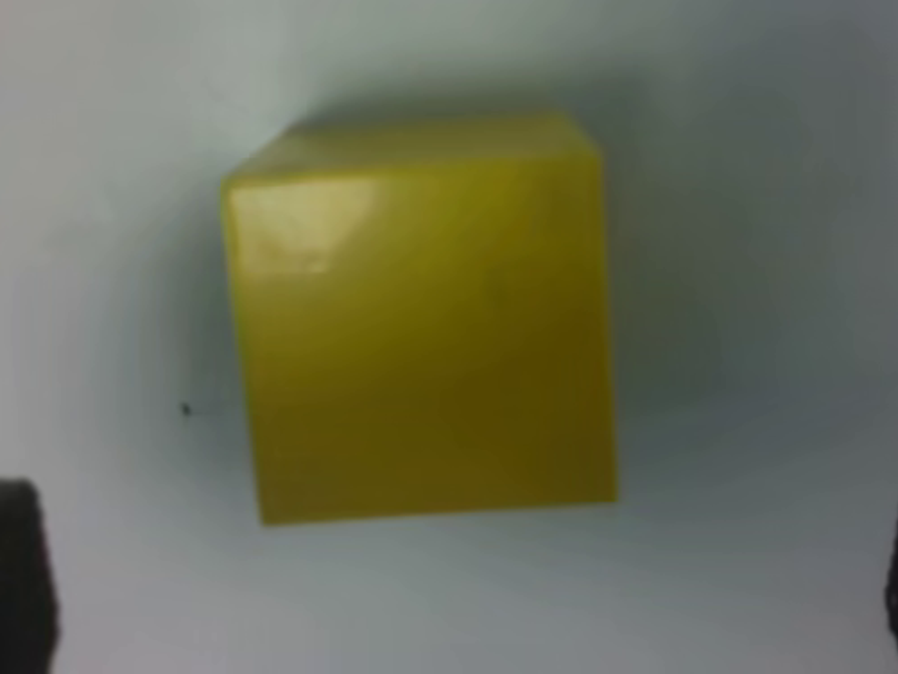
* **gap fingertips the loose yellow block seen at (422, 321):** 2.2 cm
